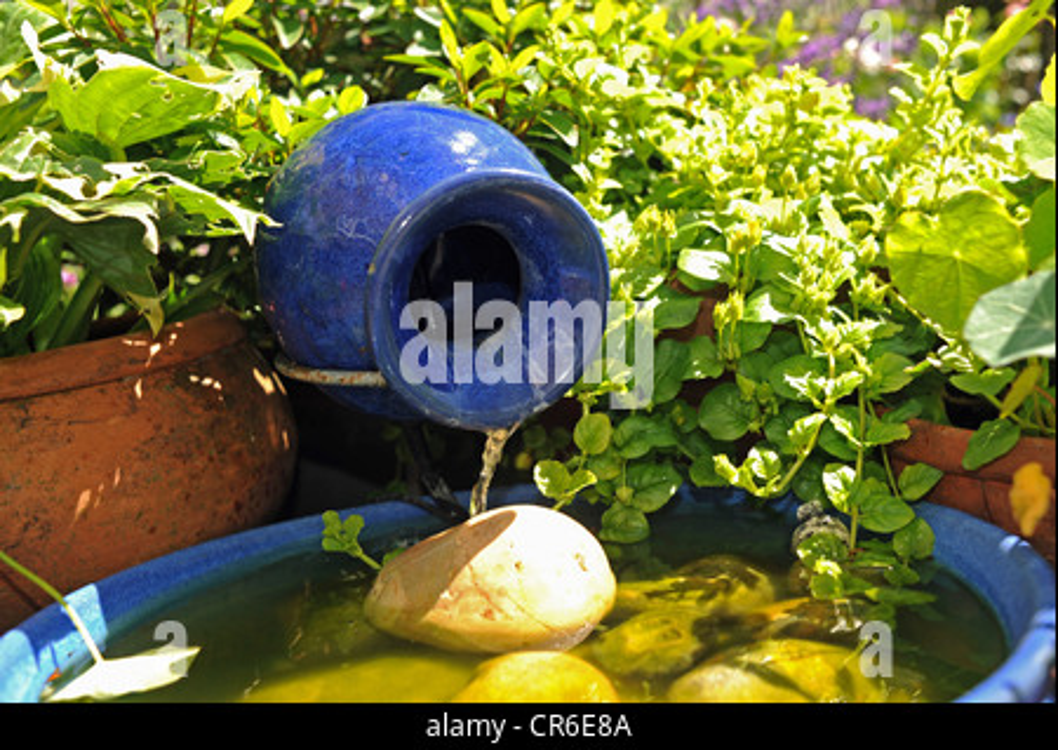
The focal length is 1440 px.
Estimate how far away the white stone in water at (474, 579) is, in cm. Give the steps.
Opposite edges: (368, 592), (617, 592)
Real size ≈ 12.6 cm
Apparent size = 617 - 368 = 249 px
Depth = focal length * real size / apparent size = 1440 * 12.6 / 249 = 72.9 cm
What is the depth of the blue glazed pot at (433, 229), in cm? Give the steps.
Opposite edges: (255, 267), (608, 267)
Real size ≈ 18.7 cm
Apparent size = 608 - 255 = 353 px
Depth = focal length * real size / apparent size = 1440 * 18.7 / 353 = 76.3 cm
